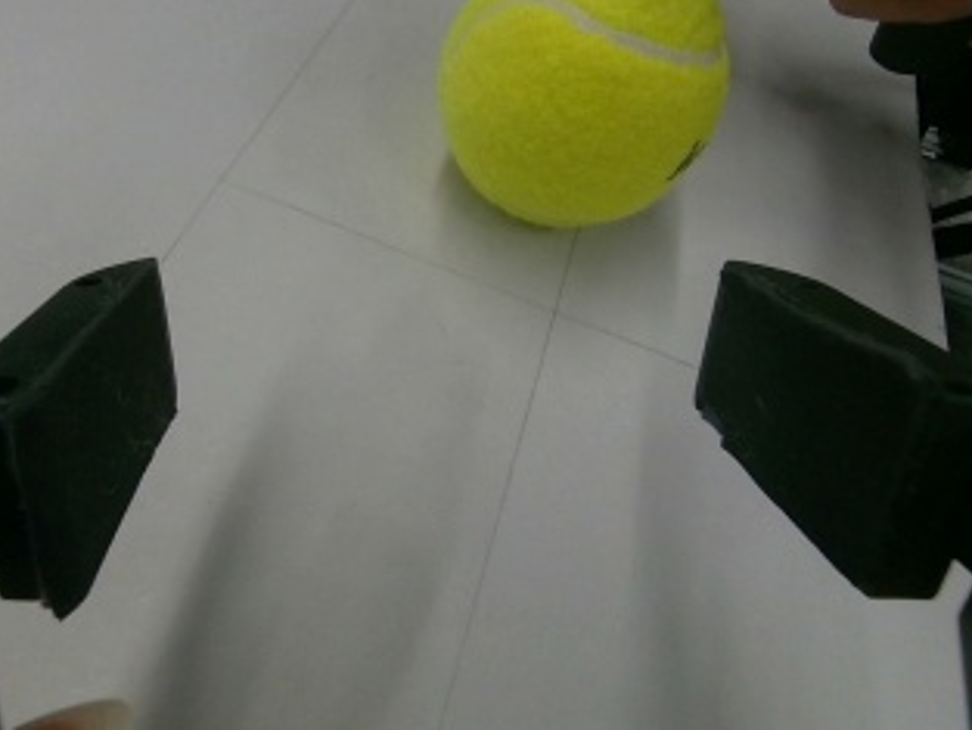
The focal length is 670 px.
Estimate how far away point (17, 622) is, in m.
0.11
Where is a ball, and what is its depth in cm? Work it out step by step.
Location: (585, 94)
Opposite edges: (442, 107), (722, 107)
Apparent size = 722 - 442 = 280 px
Real size ≈ 6.0 cm
Distance from the camera = focal length * real size / apparent size = 670 * 6.0 / 280 = 14.4 cm
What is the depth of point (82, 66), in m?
0.19
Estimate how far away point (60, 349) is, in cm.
6.7
